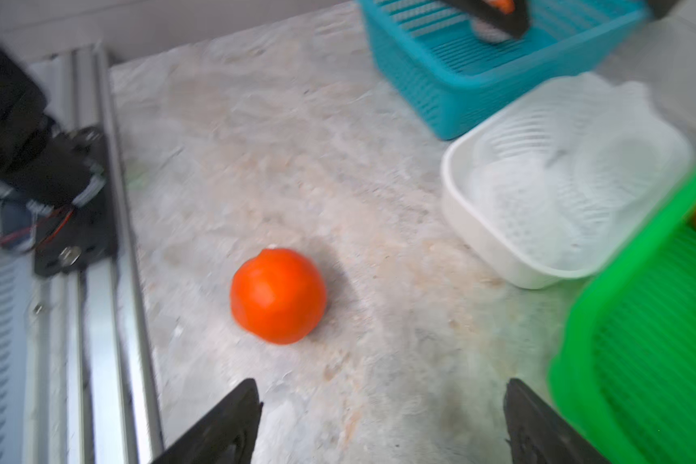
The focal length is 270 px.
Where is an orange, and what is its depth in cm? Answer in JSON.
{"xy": [279, 292], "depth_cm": 21.4}
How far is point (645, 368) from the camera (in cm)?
24.5
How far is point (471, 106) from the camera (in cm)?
31.4
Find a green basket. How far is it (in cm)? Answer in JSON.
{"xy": [660, 392], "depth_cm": 23.7}
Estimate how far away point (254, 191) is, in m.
0.337
